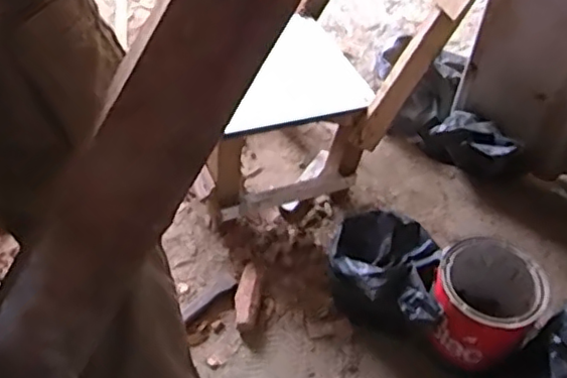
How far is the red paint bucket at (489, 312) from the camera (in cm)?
94.6
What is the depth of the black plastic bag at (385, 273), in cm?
96.5
